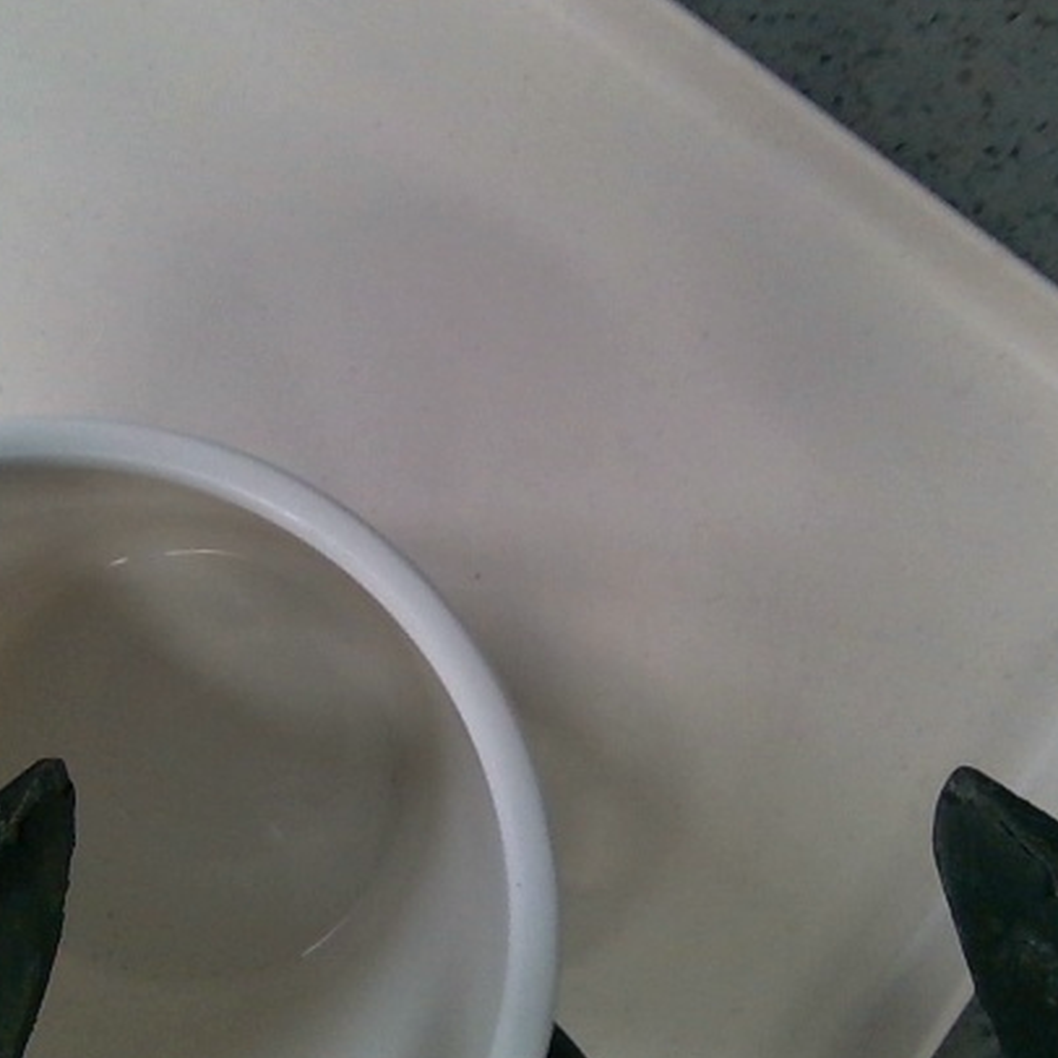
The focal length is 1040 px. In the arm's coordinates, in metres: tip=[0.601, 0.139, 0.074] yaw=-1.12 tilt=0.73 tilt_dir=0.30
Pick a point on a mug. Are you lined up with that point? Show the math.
Mug: pixel (306, 968)
Where the gripper would land if lowered straight down: (502, 795)
Gap right in the image ≈ -0.015 m
Gap up in the image ≈ -0.032 m
Image right, in the arm's axes = (cos(yaw), sin(yaw)) = (cos(-1.12), sin(-1.12)) = (0.436, -0.900)
Image up, in the arm's axes = (-sin(yaw), cos(yaw)) = (0.900, 0.436)
Move = gap right × image right + gap up × image up = -0.015 × (0.436, -0.900) + (-0.032) × (0.900, 0.436) = (-0.035, 0.000) m
Target = tip + move = (0.601, 0.139) + (-0.035, 0.000) = (0.566, 0.139) m
Length of the move = √((-0.035)² + 0.000²) = 0.035 m
Lined up (within 0.02 m)? 0.035 ≥ 0.02, so no
